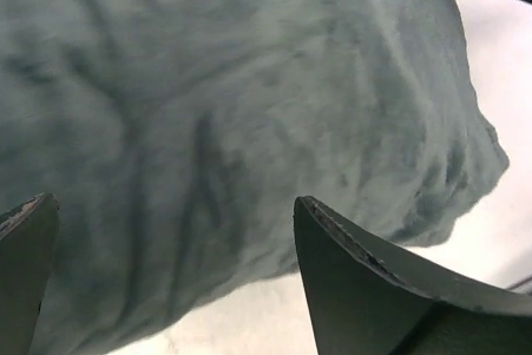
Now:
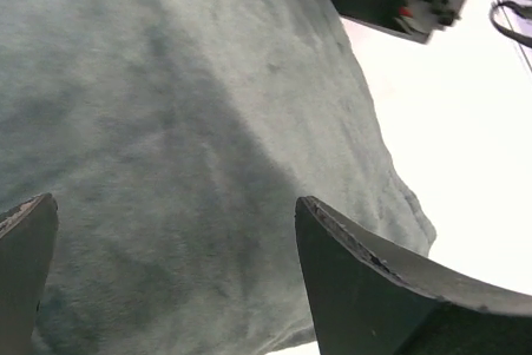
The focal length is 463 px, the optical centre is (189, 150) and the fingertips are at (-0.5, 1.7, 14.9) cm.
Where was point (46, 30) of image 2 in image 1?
out of view
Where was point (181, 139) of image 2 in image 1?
[338, 44]
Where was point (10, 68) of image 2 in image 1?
out of view
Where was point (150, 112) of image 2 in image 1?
[317, 19]
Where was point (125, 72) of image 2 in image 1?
out of view
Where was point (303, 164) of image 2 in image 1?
[422, 80]
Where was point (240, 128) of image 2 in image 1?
[382, 41]
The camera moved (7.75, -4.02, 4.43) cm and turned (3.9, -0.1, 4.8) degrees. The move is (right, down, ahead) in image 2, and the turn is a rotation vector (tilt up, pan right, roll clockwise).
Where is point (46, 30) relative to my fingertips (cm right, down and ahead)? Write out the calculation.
In image 1: out of view, so can't triangulate
Estimated depth ≈ 18.9 cm
Right of the camera = (x − centre x) × depth / focal length = (46 − 189) × 18.9 / 463 = -5.8 cm
Down from the camera = (y − centre y) × depth / focal length = (30 − 150) × 18.9 / 463 = -4.9 cm
Offset = (right, down, depth) − fingertips = (-5.8, -4.9, 18.9) − (-0.5, 1.7, 14.9) = (-5.3, -6.6, 4.0) cm
Is that point where the fingertips would close? no
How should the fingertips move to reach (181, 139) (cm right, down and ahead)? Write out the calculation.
In image 1: (338, 44)
Lens distortion: small
Corrected for the turn = (338, 44) rotated by (-3.9, 0.1, -4.8) degrees = (329, 65)
Parallax in x = 329 − 181 = 148 px
Pixels from centre = 329 − 189 = 140 px
Depth = (focal length × move right − pixels from centre × move ahead) / parallax = (463 × 7.75 − 140 × 4.43) / 148 = (3588.25 − 620.2) / 148 = 2968.05 / 148 = 20.1 cm
Right of the camera = (x − centre x) × depth / focal length = (181 − 189) × 20.1 / 463 = -0.3 cm
Down from the camera = (y − centre y) × depth / focal length = (139 − 150) × 20.1 / 463 = -0.5 cm
Offset = (right, down, depth) − fingertips = (-0.3, -0.5, 20.1) − (-0.5, 1.7, 14.9) = (0.2, -2.2, 5.2) cm
Is that point where the fingertips would close? no
